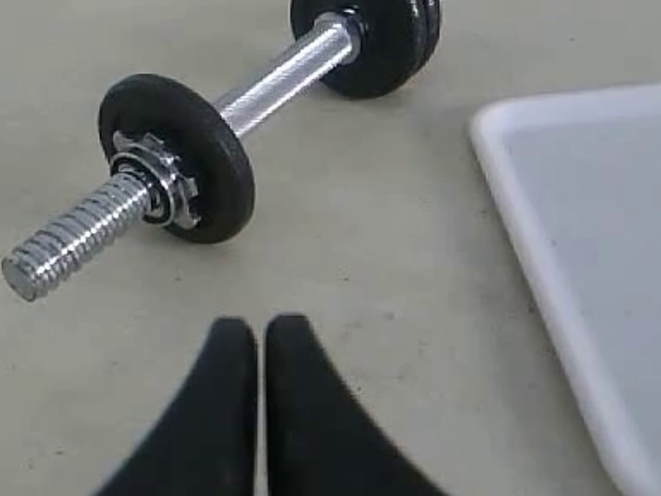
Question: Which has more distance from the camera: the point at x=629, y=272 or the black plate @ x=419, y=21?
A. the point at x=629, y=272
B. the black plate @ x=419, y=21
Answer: B. the black plate @ x=419, y=21

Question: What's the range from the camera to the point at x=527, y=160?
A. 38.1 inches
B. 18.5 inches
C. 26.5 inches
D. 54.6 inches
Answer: B. 18.5 inches

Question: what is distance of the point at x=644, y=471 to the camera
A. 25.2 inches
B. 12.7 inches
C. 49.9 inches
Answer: B. 12.7 inches

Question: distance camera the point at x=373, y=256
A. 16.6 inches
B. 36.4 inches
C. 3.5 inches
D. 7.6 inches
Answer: A. 16.6 inches

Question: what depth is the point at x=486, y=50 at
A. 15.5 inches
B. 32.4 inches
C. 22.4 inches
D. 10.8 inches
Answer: C. 22.4 inches

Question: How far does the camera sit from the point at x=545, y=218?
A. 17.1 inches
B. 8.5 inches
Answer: A. 17.1 inches

